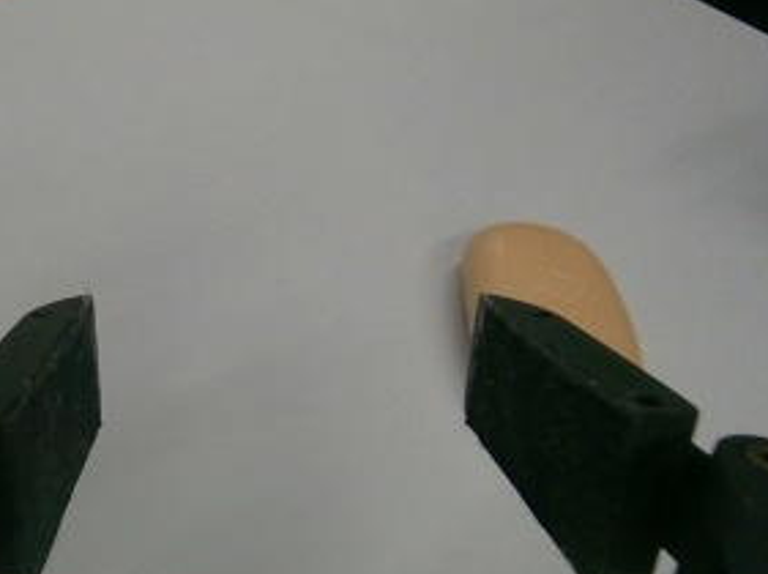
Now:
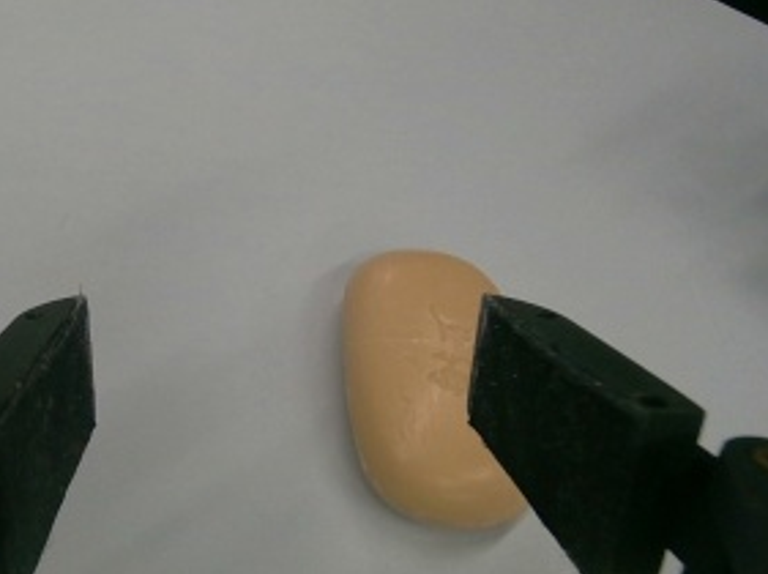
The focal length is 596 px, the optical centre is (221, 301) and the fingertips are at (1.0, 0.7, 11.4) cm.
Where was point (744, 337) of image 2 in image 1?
out of view
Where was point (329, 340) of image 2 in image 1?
[451, 304]
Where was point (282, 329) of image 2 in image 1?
[404, 291]
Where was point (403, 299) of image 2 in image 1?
[518, 264]
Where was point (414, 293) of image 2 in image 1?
[523, 264]
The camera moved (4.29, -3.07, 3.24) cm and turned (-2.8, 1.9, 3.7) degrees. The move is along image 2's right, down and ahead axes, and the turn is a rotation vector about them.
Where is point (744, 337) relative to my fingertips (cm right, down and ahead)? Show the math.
Same point in image 1: out of view, so can't triangulate
Depth ≈ 21.6 cm
Right of the camera ≈ 19.2 cm
Down from the camera ≈ 1.3 cm
Offset = (right, down, depth) − fingertips = (19.2, 1.3, 21.6) − (1.0, 0.7, 11.4) = (18.2, 0.6, 10.2) cm
Between the fingers? no
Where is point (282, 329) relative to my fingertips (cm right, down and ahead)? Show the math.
Same point in image 1: (404, 291)
Lens distortion: small
With the camera's turn undone = (404, 291) rotated by (2.8, -1.9, -3.7) degrees = (381, 251)
Disparity in x = 381 − 282 = 99 px
Pixels from centre = 381 − 221 = 160 px
Depth = (focal length × move right − pixels from centre × move ahead) / disparity = (596 × 4.29 − 160 × 3.24) / 99 = (2556.84 − 518.4) / 99 = 2038.44 / 99 = 20.6 cm
Right of the camera = (x − centre x) × depth / focal length = (282 − 221) × 20.6 / 596 = 2.1 cm
Down from the camera = (y − centre y) × depth / focal length = (329 − 301) × 20.6 / 596 = 1.0 cm
Offset = (right, down, depth) − fingertips = (2.1, 1.0, 20.6) − (1.0, 0.7, 11.4) = (1.1, 0.3, 9.2) cm
Between the fingers? no
